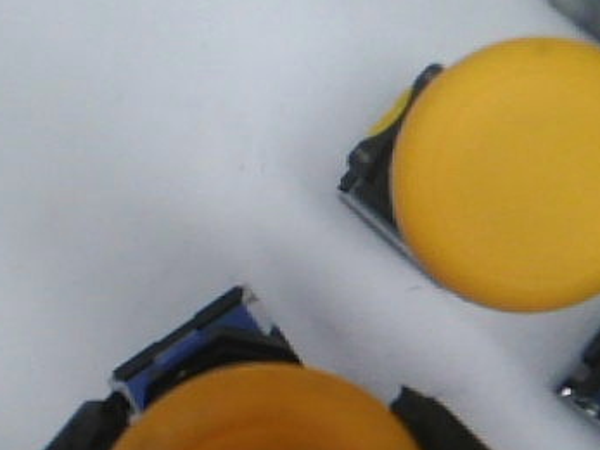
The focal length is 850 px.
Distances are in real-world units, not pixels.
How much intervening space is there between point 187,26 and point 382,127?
0.201 feet

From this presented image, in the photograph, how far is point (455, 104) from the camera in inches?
4.71

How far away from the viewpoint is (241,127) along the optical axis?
19.5cm

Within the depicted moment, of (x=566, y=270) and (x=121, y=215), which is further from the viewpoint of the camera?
(x=121, y=215)

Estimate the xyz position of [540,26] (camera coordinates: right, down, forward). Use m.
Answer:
(0.054, -0.044, 0.196)

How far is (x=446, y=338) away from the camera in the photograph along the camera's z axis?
0.197 metres

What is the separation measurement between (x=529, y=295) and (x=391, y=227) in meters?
0.049

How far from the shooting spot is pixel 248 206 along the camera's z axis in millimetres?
195

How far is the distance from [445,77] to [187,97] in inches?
3.40

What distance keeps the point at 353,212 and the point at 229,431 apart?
10.9 centimetres

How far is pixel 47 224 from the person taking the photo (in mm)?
194

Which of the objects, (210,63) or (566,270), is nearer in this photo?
(566,270)

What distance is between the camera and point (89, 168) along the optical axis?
0.194m

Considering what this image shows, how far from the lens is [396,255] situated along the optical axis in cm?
19.6

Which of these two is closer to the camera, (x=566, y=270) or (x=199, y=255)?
(x=566, y=270)

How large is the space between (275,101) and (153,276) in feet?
0.161

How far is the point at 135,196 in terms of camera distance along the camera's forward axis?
0.194 meters

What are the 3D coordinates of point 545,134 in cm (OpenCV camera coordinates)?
(3.4, -1.2, 12.0)

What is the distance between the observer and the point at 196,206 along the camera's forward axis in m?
0.195

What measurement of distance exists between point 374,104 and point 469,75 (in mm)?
76

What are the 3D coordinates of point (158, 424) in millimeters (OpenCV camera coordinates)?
(-16, 22, 94)
